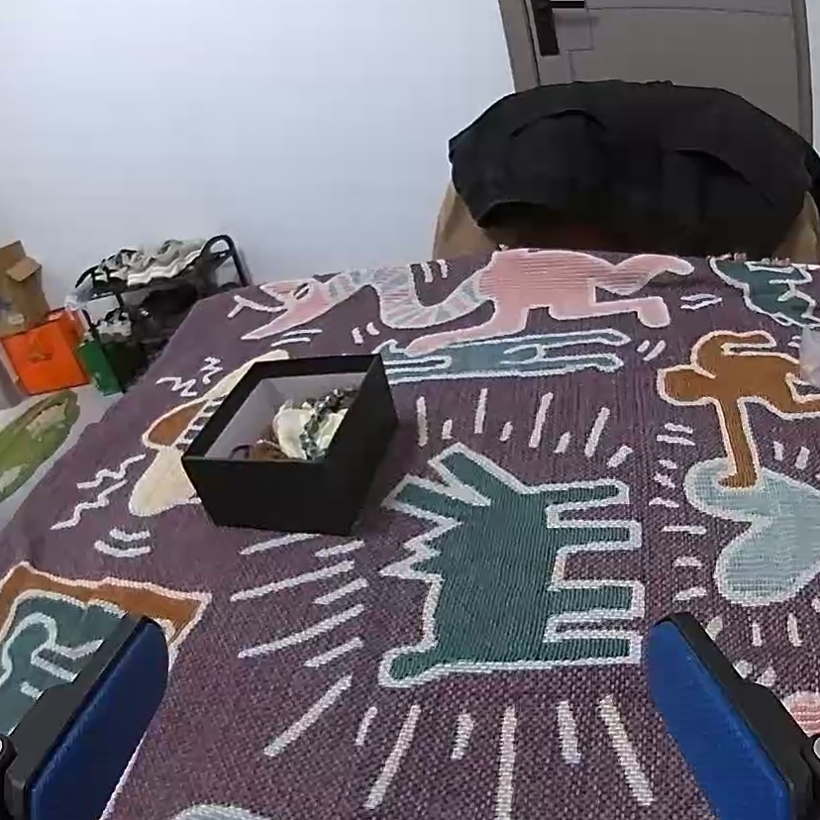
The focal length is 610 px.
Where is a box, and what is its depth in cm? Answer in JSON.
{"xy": [320, 495], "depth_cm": 35.7}
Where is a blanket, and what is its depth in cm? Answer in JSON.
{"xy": [407, 768], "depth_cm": 24.9}
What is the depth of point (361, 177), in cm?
179.7
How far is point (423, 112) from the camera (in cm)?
162.1
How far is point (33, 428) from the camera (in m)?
2.29
